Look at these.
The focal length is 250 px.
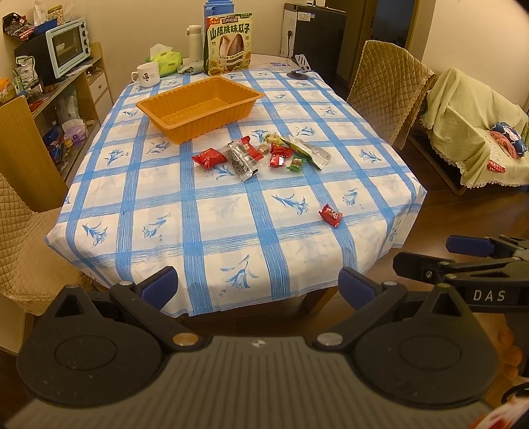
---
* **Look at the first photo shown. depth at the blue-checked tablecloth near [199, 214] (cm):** 40.1
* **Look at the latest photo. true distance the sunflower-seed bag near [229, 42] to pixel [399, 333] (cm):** 97.8
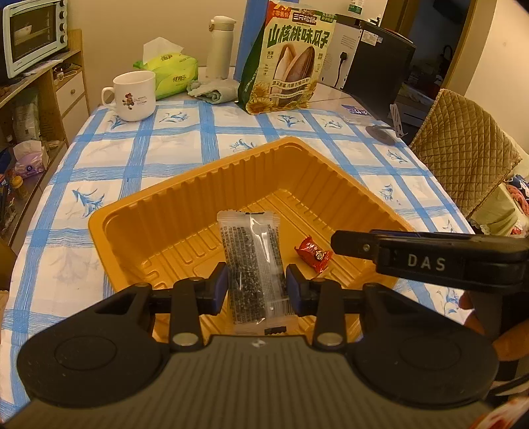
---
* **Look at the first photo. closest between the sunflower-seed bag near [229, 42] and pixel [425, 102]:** sunflower-seed bag near [229, 42]
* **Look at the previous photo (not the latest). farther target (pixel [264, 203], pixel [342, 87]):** pixel [342, 87]
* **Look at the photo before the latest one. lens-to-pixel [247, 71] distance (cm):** 88.2
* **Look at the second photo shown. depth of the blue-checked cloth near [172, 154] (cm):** 35.5
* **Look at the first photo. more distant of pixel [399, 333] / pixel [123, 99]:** pixel [123, 99]
